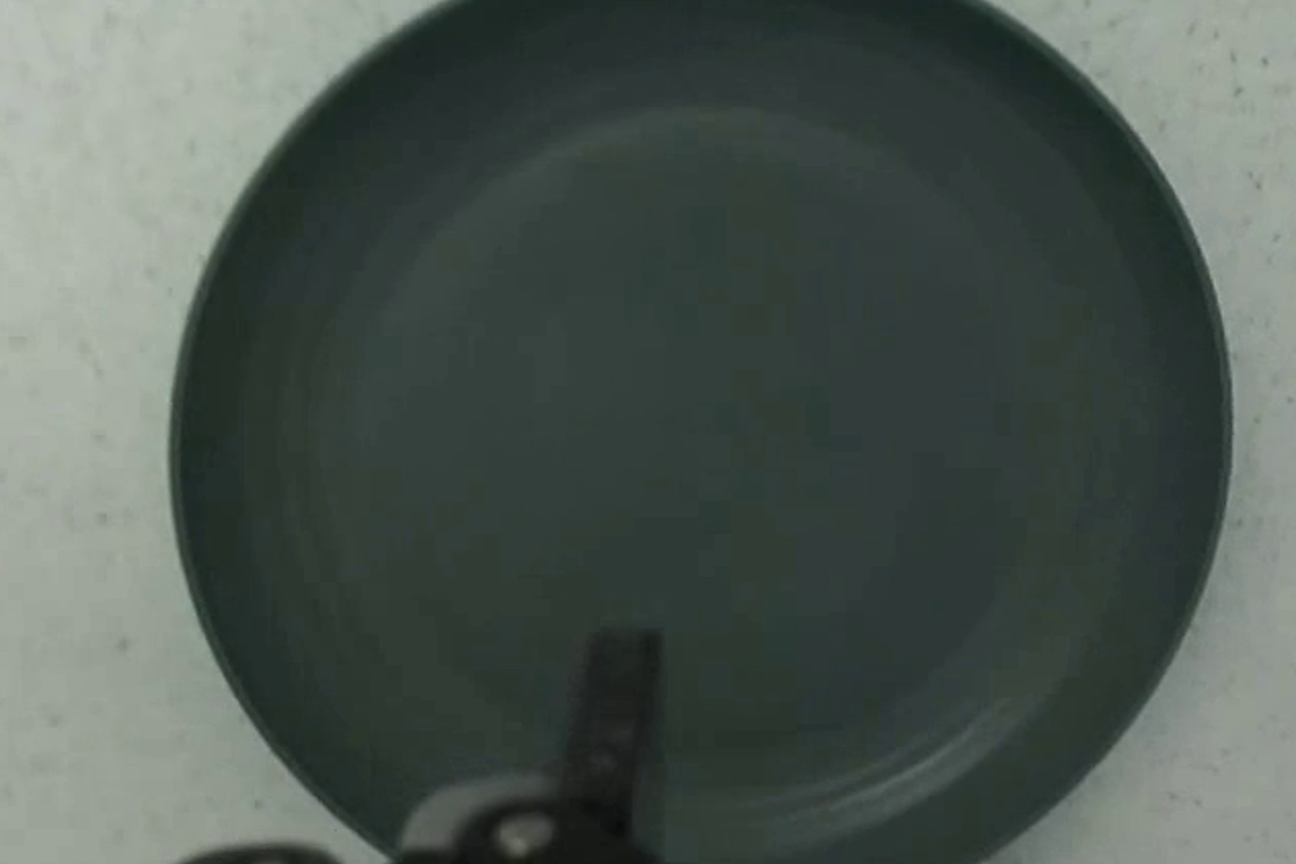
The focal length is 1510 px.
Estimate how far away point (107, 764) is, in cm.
40.0
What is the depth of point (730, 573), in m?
0.403
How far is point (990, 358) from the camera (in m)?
0.394
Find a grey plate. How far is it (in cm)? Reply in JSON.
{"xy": [705, 343], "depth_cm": 38.4}
